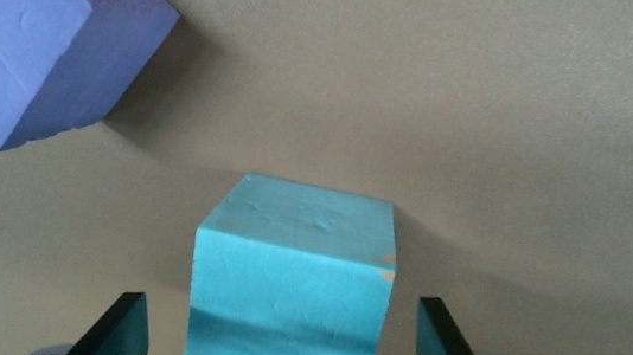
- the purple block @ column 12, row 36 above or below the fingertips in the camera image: Above.
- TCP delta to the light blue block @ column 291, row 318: Right 4 mm; up 12 mm; back 25 mm.
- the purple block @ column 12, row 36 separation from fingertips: 125 mm.
